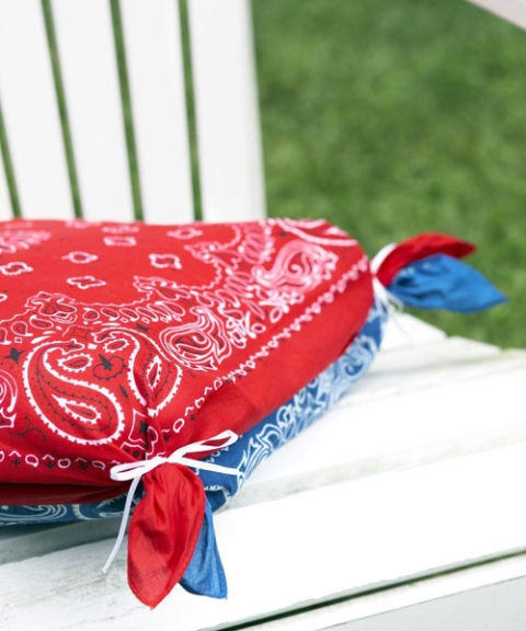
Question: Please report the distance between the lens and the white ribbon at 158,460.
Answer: 93.5 centimeters

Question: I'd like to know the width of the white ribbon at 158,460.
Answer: 0.7 centimeters

